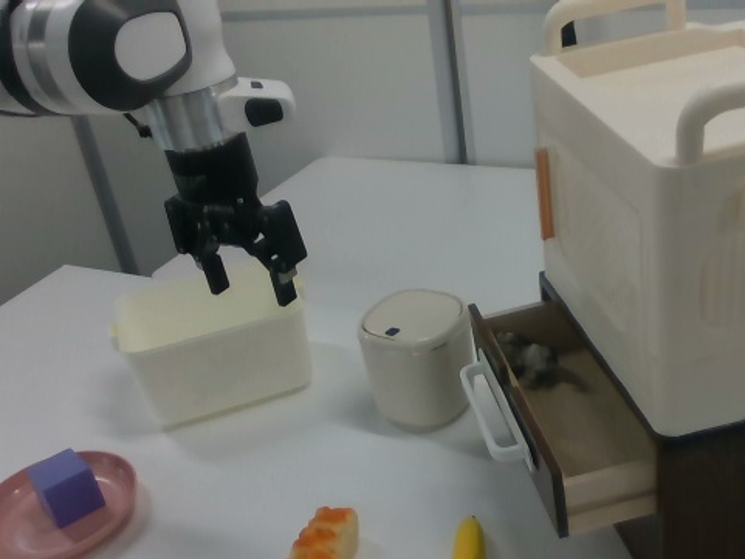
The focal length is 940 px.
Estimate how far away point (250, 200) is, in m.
0.869
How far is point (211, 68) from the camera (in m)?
0.800
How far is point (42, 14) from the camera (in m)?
0.703
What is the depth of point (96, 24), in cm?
69.2
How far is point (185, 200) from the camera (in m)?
0.864
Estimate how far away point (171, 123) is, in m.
0.809
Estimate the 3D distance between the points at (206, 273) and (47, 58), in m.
0.287
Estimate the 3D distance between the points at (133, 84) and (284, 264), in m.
0.216
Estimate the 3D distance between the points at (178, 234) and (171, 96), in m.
0.173
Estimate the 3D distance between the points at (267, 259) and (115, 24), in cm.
25.5
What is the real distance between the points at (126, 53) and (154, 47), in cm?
2.7
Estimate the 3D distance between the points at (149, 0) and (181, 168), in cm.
15.6
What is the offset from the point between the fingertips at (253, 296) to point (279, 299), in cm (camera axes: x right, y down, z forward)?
3.2, 0.6, -3.6
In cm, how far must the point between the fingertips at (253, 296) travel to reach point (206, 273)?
5.3
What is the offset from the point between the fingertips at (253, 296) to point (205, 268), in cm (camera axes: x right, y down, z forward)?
-4.8, -2.8, -0.1
